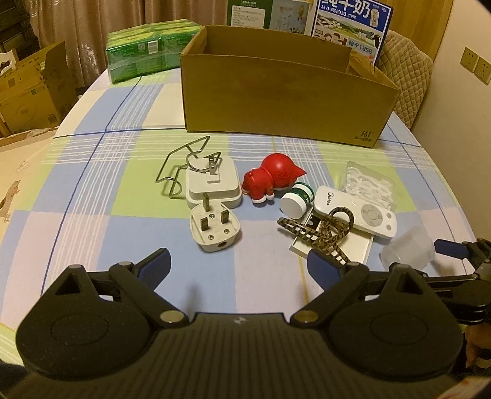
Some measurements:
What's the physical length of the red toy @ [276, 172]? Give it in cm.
6.5

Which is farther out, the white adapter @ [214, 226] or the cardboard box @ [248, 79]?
cardboard box

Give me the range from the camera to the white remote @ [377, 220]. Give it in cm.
23.9

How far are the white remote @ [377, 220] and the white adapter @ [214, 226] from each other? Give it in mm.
192

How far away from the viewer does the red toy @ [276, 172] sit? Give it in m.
0.260

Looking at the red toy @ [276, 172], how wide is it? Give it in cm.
3.5

